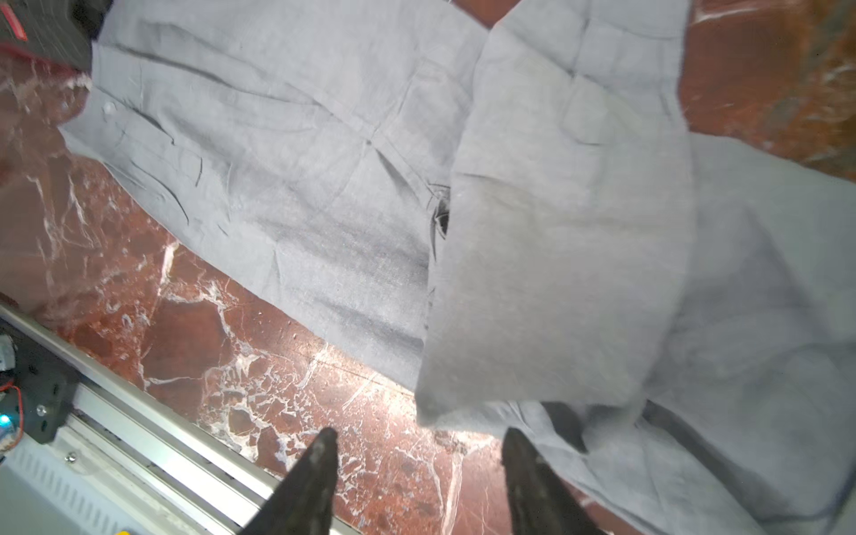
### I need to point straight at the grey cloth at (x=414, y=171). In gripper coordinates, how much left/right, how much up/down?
0.001 meters to the right / 0.051 meters up

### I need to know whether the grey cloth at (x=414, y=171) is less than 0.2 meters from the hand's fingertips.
yes

